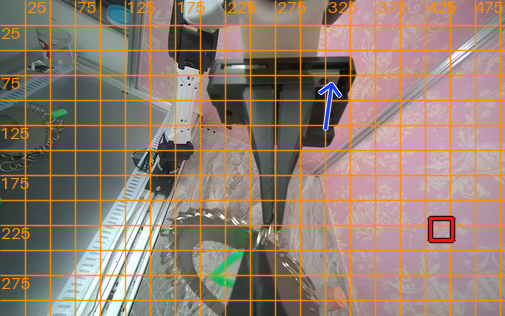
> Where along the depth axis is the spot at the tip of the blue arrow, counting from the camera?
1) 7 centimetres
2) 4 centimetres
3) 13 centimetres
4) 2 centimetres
3
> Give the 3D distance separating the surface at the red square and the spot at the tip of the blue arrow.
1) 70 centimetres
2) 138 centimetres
1
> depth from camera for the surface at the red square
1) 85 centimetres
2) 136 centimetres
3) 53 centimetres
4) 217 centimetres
3
